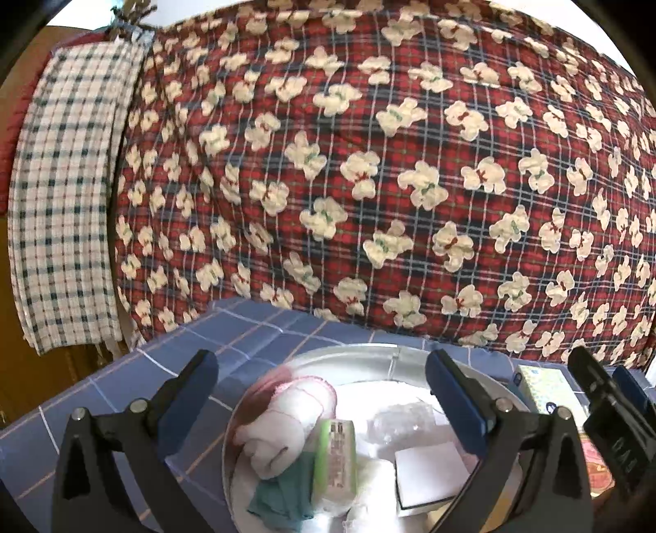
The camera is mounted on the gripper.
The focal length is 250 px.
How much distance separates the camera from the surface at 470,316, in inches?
14.6 inches
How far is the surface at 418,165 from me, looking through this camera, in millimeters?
323 millimeters
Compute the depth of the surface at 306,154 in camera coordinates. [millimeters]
371 millimeters
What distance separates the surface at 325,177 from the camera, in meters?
0.372 meters
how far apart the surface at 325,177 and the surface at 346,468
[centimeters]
37.3 centimeters
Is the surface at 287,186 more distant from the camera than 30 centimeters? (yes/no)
Yes
